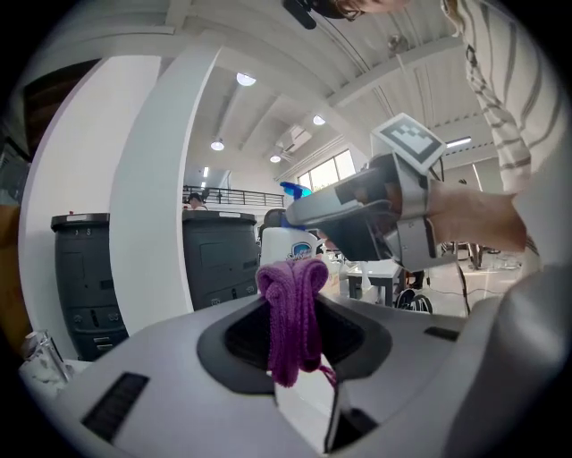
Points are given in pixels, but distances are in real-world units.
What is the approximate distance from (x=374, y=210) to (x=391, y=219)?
2.5cm

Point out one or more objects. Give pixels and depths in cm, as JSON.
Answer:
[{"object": "bunched purple cloth", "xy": [293, 313], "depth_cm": 7.7}, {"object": "dispenser", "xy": [288, 243], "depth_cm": 13.9}]

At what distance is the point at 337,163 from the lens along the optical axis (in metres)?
5.242

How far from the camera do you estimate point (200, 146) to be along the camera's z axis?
14.721 ft

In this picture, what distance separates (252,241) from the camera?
35.09 inches

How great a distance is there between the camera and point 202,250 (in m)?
0.611

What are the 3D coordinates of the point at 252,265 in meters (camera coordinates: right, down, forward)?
(-0.228, 0.246, 0.838)

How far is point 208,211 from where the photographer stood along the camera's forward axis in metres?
0.613

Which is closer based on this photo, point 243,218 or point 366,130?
point 243,218

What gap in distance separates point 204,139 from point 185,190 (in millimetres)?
2242

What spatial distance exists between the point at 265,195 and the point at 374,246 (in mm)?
7052

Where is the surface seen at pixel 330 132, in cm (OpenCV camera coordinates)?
(167.4, -373.9, 460.4)

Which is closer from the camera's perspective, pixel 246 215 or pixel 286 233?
pixel 286 233

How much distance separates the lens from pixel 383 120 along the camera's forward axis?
64.62 inches

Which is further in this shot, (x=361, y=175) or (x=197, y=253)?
(x=197, y=253)

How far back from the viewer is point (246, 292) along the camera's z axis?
0.756 meters

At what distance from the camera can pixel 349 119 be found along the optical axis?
1647 millimetres

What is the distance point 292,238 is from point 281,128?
6.343 metres
